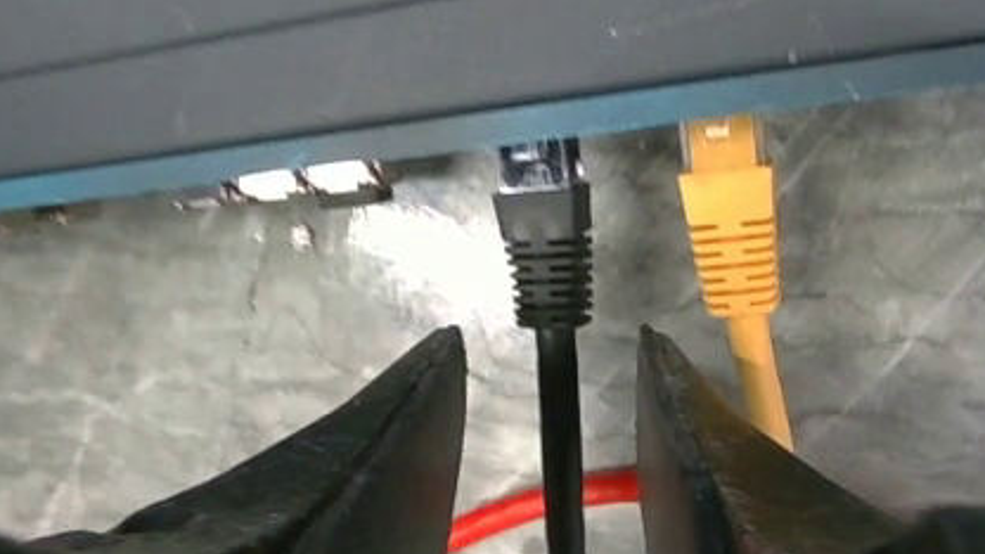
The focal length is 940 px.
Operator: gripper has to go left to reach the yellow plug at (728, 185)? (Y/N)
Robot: N
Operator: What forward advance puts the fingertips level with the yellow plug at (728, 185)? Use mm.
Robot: approx. 9 mm
